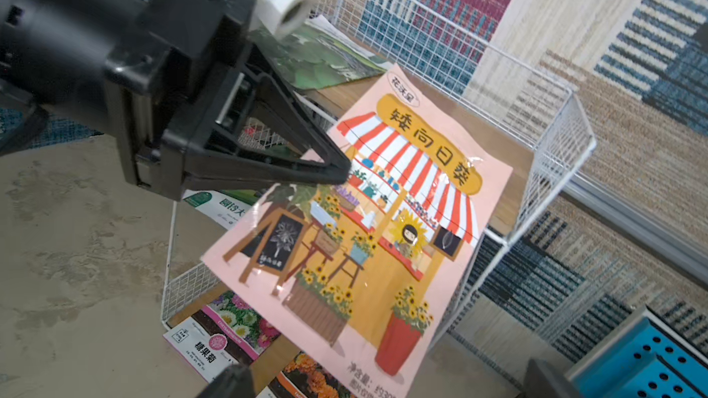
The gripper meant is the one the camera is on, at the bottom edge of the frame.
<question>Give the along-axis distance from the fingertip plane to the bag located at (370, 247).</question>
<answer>10 centimeters</answer>
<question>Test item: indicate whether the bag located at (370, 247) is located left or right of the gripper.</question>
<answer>Left</answer>
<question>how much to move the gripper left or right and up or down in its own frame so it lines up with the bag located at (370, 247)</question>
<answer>Left 1 centimeter, down 3 centimeters</answer>
